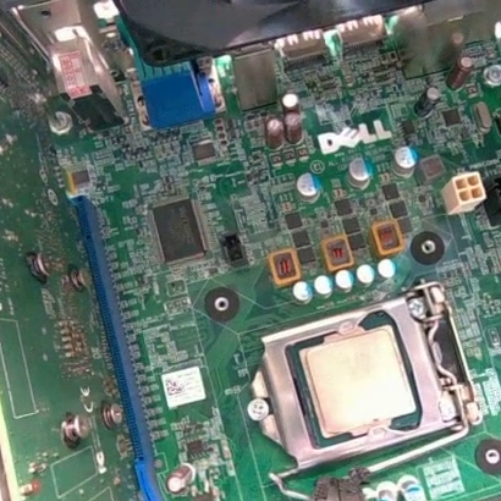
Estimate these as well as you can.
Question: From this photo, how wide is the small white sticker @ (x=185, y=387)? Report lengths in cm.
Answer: about 1.3 cm

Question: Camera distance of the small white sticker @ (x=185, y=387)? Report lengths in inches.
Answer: about 6.5 in

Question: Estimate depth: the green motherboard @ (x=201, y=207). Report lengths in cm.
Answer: about 17.1 cm

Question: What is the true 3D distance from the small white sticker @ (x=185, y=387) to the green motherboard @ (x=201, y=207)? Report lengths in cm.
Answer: about 6.3 cm

